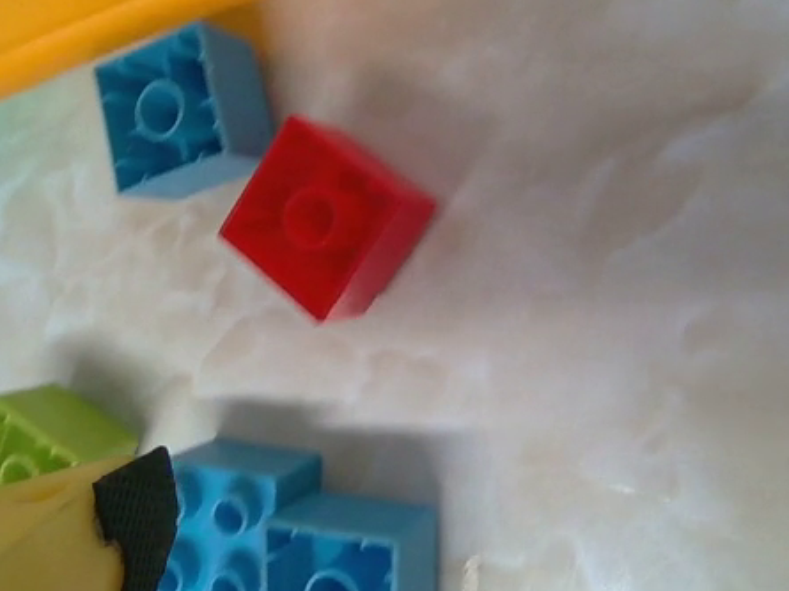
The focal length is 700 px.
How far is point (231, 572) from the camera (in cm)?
14.7
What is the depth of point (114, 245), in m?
0.19
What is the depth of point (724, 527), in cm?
13.9
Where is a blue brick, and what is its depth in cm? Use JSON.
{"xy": [183, 100], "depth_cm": 15.6}
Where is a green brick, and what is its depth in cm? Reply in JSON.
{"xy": [34, 432], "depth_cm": 16.5}
